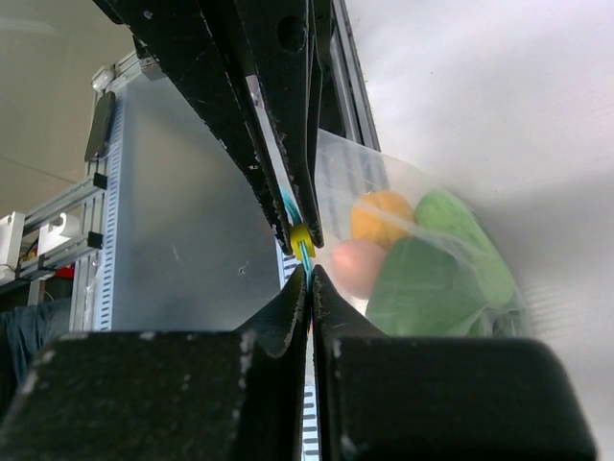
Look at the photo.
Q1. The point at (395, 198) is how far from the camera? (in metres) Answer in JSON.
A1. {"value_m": 0.390}

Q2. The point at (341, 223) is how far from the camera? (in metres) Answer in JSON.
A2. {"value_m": 0.413}

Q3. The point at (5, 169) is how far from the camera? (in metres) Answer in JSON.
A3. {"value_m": 1.091}

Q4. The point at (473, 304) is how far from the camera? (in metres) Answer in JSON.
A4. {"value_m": 0.328}

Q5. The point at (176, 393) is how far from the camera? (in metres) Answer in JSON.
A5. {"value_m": 0.031}

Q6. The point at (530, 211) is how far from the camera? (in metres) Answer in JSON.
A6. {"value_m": 0.337}

